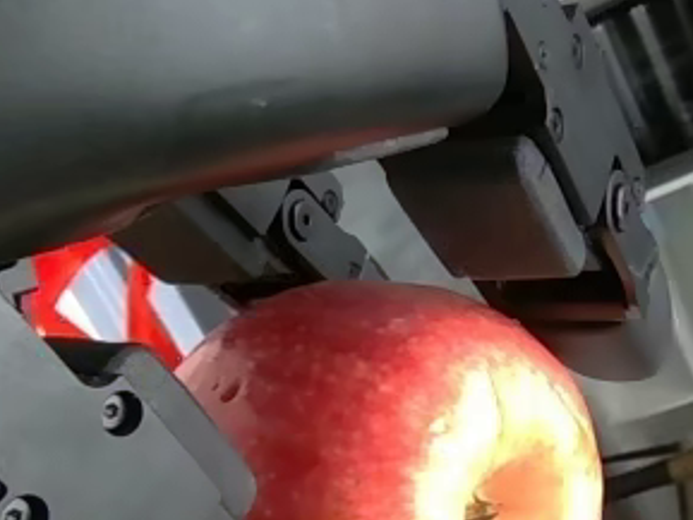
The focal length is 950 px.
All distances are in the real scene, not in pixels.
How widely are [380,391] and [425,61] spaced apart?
5.0cm

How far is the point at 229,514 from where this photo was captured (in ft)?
0.333

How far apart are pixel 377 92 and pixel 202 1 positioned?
1.9 centimetres

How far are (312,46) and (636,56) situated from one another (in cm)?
354.7

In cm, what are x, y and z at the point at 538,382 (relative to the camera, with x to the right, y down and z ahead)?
(2.9, 1.8, 14.1)

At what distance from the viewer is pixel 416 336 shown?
0.133 metres

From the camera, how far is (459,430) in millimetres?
126

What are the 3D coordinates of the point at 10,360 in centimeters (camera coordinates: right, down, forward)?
(-2.8, 0.9, 8.4)

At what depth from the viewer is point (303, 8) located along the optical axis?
0.076 m

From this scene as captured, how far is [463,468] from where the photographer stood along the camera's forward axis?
126mm

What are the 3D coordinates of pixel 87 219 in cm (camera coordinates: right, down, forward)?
(-1.8, -0.3, 7.2)

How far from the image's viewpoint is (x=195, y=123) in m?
0.071

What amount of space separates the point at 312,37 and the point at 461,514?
74 mm

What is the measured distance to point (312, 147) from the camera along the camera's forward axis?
0.083 meters

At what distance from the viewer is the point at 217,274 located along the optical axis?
162 mm

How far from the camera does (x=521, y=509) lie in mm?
141
